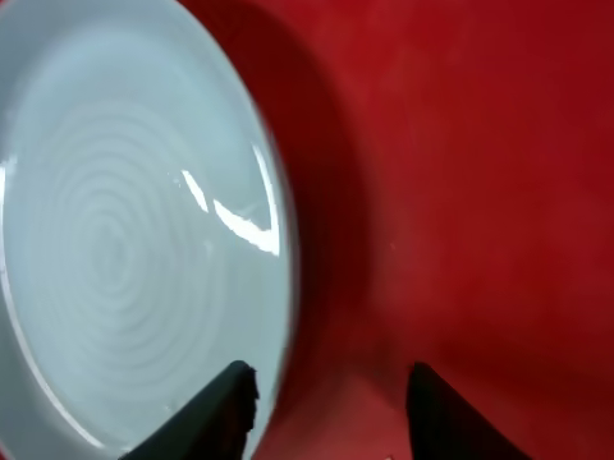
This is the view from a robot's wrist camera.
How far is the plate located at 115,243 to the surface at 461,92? 13 cm
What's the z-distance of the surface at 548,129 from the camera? 9 cm
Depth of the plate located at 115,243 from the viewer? 16 cm
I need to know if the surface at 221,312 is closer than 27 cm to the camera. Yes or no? yes
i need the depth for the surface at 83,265 17 cm
